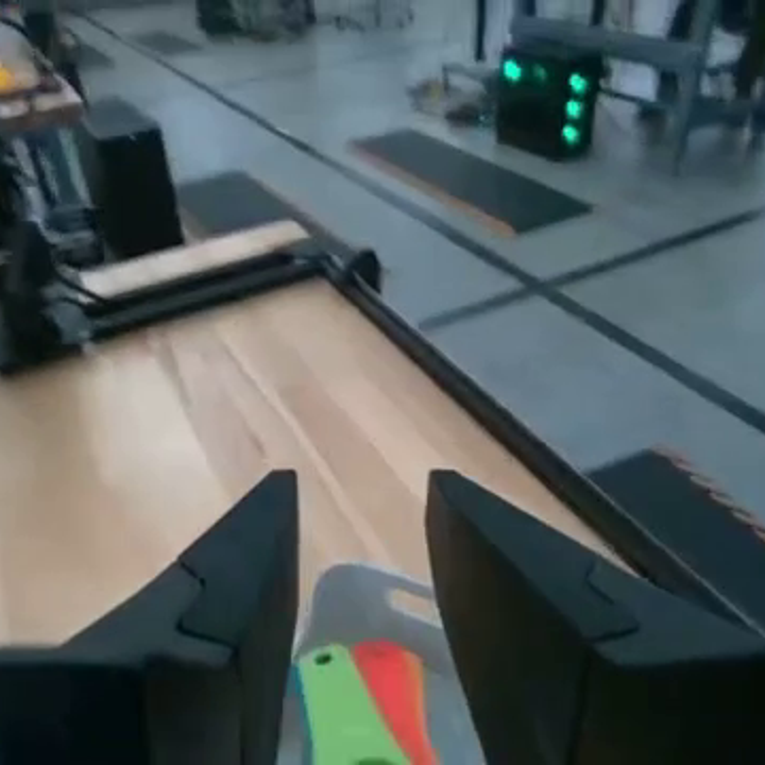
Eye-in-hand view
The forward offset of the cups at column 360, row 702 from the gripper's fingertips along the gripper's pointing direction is 184 millimeters.
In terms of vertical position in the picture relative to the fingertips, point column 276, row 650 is further down.
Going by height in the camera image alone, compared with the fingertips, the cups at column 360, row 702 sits lower.
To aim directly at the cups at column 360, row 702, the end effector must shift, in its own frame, down.
